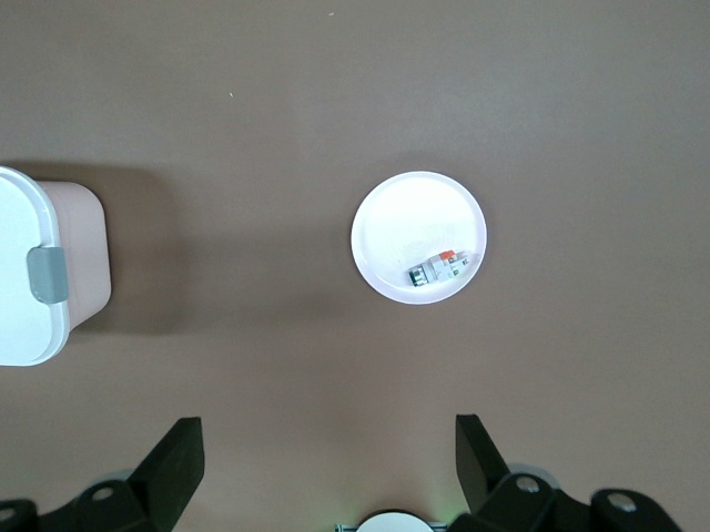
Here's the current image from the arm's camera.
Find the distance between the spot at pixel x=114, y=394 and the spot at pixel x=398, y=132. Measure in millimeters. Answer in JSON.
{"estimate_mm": 604}

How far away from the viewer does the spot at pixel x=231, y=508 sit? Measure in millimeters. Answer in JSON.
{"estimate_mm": 729}

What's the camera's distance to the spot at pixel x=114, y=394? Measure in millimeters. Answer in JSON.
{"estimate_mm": 690}

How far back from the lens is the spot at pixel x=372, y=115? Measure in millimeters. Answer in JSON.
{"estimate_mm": 574}

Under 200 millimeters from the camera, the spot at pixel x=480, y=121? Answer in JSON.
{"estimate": false}

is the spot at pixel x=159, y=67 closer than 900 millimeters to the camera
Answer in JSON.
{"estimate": true}

